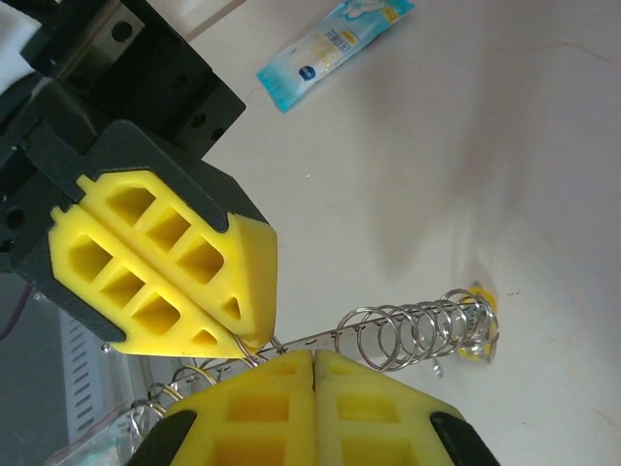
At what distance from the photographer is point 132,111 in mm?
124

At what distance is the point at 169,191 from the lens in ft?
0.32

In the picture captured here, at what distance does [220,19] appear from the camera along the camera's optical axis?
56.2 cm

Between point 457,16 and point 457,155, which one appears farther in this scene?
point 457,16

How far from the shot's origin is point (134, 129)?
9.6 centimetres

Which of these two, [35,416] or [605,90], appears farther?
[35,416]

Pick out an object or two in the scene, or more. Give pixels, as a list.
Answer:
- yellow key [481,339]
- keyring [417,331]

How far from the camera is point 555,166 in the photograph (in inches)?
10.87

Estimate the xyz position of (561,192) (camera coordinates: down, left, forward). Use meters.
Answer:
(-0.028, -0.178, 0.266)

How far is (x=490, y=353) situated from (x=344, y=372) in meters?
0.20

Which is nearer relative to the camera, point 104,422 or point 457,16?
point 104,422

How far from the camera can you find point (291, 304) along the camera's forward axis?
0.996 ft

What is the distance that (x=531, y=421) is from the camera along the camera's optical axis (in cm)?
21.3

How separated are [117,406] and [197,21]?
0.56 m

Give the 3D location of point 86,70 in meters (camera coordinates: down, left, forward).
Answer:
(-0.047, 0.064, 0.108)

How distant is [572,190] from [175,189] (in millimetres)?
275

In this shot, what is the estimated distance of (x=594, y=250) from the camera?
0.24m

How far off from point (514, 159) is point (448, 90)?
9.6 cm
